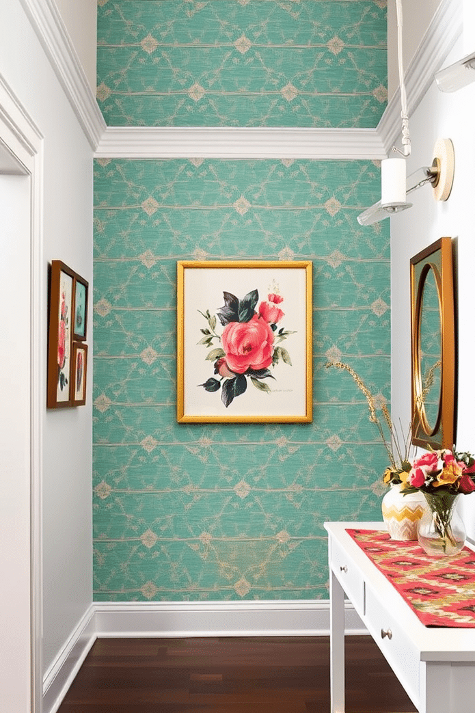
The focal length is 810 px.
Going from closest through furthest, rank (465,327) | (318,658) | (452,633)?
1. (452,633)
2. (465,327)
3. (318,658)

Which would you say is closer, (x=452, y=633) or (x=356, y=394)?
(x=452, y=633)

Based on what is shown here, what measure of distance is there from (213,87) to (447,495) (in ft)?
9.51

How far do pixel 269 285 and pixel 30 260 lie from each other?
5.39 ft

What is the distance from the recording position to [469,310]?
2800 mm

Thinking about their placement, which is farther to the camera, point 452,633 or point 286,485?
point 286,485

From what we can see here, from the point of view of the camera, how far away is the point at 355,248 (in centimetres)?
435

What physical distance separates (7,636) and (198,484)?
1570 millimetres

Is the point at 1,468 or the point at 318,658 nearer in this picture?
the point at 1,468

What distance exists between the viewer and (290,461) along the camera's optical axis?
4298mm

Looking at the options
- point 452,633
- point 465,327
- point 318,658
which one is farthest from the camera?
point 318,658

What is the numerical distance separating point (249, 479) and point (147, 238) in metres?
1.40

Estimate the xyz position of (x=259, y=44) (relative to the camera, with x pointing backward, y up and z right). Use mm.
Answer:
(-4414, 1682, 121)

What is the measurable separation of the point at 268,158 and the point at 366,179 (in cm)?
54

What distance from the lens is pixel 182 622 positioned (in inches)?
168

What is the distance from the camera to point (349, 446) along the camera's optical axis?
4306 millimetres

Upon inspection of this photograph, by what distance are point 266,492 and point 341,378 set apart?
73 centimetres

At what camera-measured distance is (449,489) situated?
7.46ft

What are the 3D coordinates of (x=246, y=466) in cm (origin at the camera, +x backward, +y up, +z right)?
(-430, -59, 5)

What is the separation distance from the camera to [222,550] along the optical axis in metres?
4.28

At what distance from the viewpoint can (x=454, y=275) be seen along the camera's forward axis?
301 cm

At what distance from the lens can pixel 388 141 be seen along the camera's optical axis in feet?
13.8

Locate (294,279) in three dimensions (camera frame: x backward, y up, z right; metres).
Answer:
(-4.32, 0.41, 0.31)
